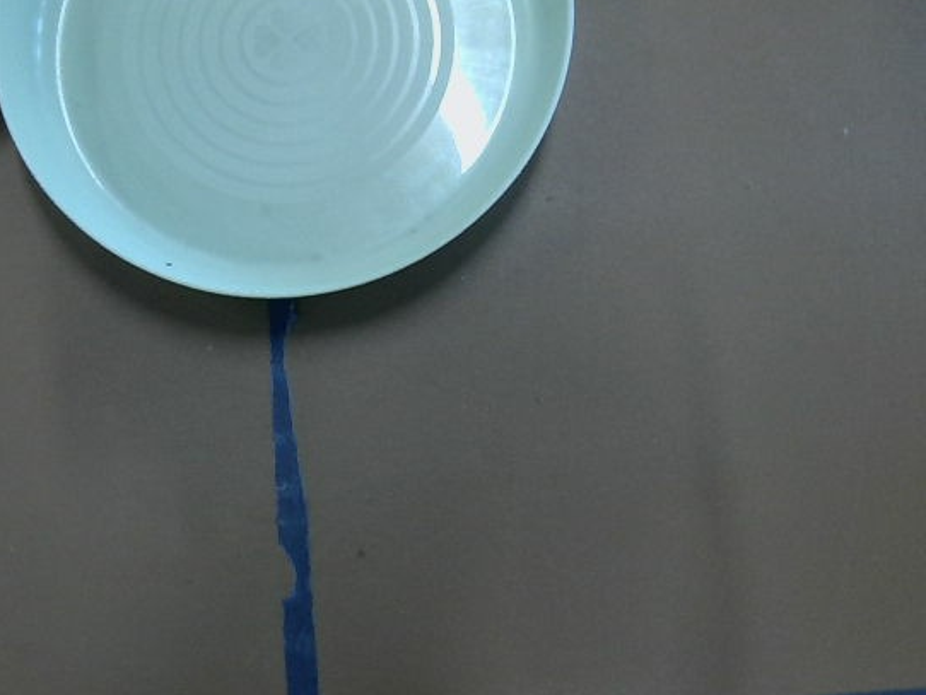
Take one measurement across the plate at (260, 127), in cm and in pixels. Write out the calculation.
Actual span ≈ 17.2 cm
Edge pixels: (9, 127), (545, 127)
Apparent span = 545 - 9 = 536 px
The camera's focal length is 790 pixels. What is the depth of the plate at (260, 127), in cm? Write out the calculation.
Distance = focal length · actual span / apparent span = 790 · 17.2 / 536 = 25.4 cm
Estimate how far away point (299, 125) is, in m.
0.265
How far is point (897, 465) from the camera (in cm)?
24.6
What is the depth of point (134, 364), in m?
0.259
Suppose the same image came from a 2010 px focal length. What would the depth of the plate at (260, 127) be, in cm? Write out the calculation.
Distance = focal length · actual span / apparent span = 2010 · 17.2 / 536 = 64.5 cm
